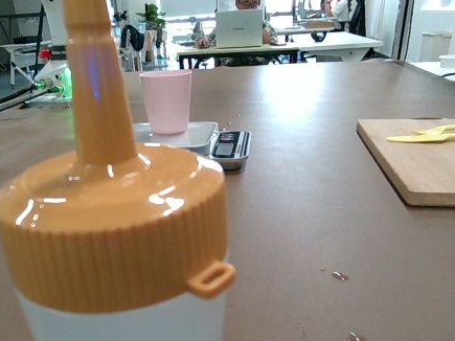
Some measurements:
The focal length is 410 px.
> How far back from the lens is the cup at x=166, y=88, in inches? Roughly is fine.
22 inches
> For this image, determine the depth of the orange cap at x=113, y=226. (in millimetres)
68 millimetres
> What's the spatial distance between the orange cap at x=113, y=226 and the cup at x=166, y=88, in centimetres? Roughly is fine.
52 centimetres
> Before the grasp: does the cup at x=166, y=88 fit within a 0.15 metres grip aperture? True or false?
true
